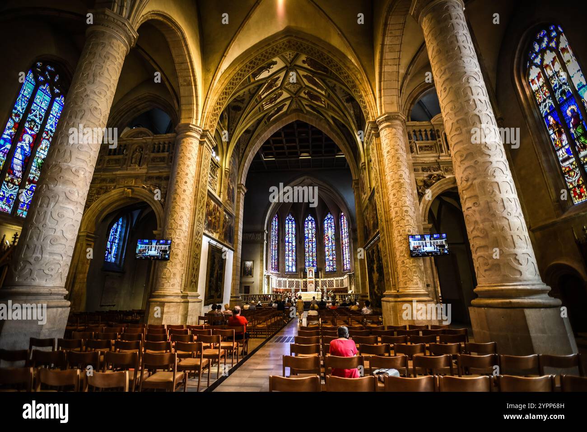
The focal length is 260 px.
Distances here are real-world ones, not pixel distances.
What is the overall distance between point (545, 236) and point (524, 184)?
190 cm

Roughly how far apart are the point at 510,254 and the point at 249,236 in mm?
23378

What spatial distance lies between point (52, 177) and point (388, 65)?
35.4 feet

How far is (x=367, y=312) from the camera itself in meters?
9.92

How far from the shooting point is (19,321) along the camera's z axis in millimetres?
3918

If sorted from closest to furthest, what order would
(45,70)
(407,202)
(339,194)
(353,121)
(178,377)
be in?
(178,377), (407,202), (45,70), (353,121), (339,194)

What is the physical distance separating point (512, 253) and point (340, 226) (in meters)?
26.6

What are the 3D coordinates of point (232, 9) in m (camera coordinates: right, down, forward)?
(-2.58, -8.71, 11.02)

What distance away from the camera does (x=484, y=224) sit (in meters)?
4.08

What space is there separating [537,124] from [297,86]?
470 inches

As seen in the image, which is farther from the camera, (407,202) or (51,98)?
(51,98)

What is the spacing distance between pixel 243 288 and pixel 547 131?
890 inches

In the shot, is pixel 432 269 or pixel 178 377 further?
pixel 432 269

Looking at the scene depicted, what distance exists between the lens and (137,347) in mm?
3703

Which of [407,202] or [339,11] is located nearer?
[407,202]

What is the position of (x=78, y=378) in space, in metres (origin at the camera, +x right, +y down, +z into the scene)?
(-1.99, 1.50, 2.42)

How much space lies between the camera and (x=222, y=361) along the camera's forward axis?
5.22 meters

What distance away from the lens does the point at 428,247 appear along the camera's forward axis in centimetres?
776

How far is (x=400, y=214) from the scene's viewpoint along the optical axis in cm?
852

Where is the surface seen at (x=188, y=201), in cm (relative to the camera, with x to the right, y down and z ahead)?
(-392, -54, 973)

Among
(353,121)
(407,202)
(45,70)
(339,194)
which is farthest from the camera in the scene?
(339,194)

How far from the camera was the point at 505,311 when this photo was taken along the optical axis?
3.68 metres

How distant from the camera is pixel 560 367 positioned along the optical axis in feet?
8.92
